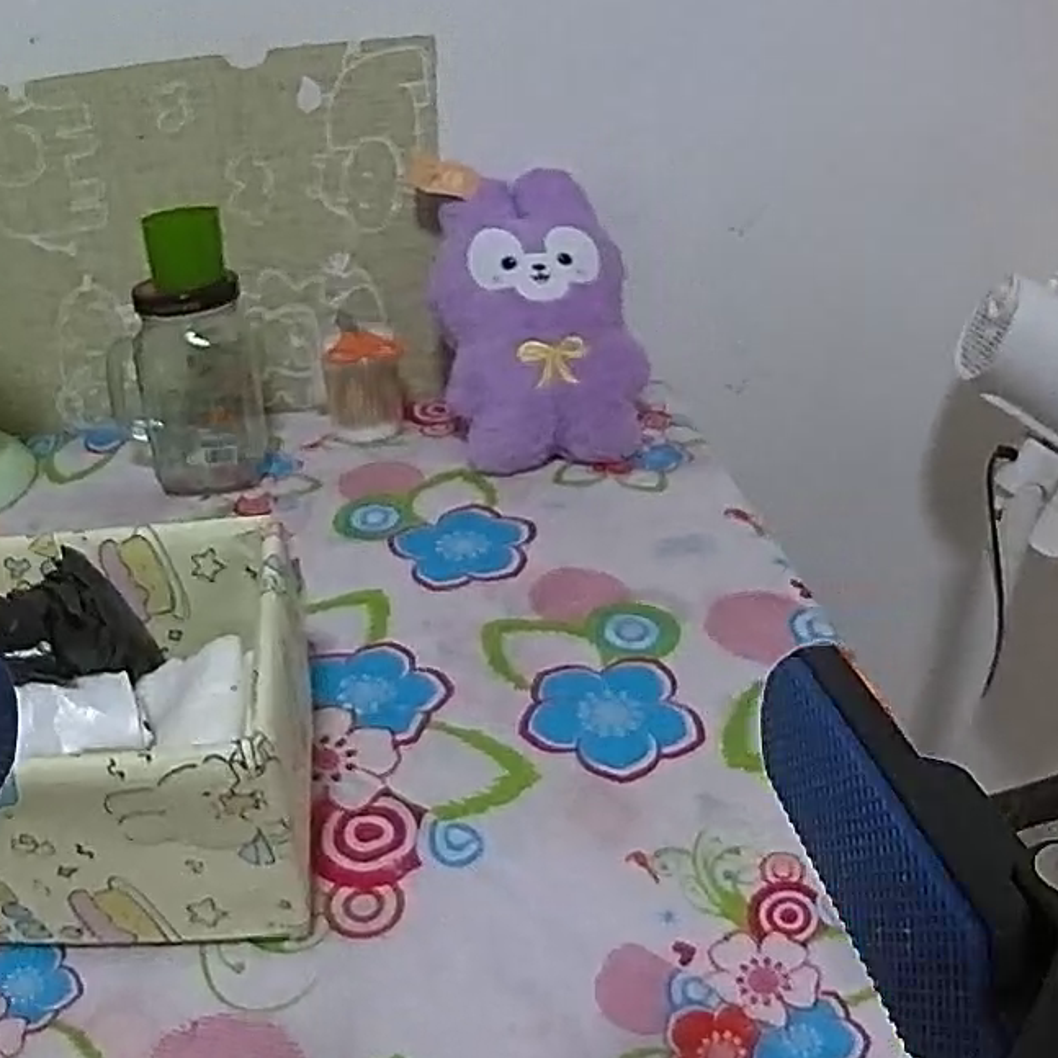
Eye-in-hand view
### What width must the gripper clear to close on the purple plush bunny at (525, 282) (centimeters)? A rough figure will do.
12

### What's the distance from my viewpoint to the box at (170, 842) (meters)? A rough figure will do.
0.30

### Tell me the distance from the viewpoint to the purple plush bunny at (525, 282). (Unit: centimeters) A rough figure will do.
68

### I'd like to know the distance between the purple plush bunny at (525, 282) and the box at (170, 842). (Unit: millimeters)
468

